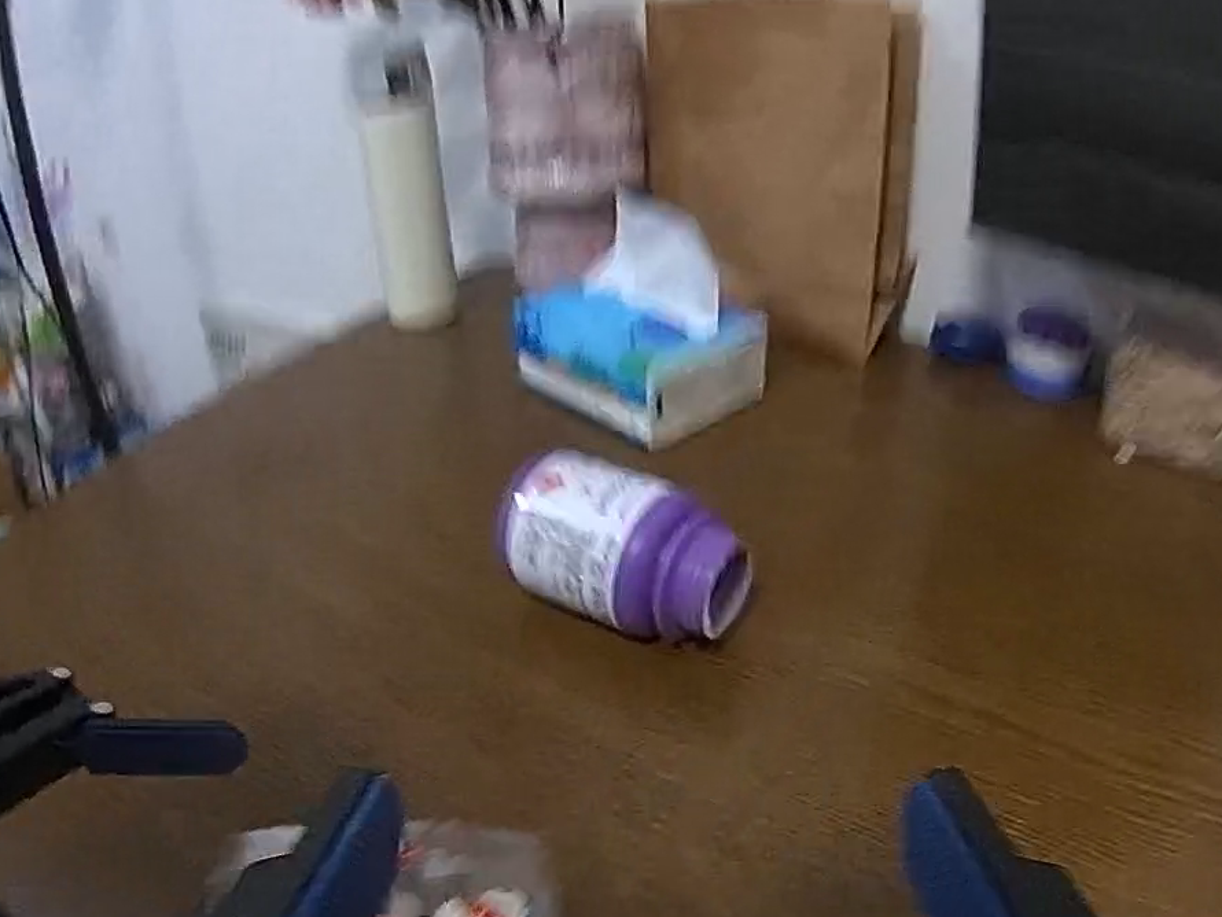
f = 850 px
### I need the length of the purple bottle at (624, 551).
11.2 cm.

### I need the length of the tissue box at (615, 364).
16.1 cm.

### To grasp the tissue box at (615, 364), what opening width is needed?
7.4 cm.

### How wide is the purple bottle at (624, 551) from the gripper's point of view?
6.4 cm.

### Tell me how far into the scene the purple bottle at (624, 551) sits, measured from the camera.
33.0 cm.

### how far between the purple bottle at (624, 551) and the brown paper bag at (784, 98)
38.7 cm.

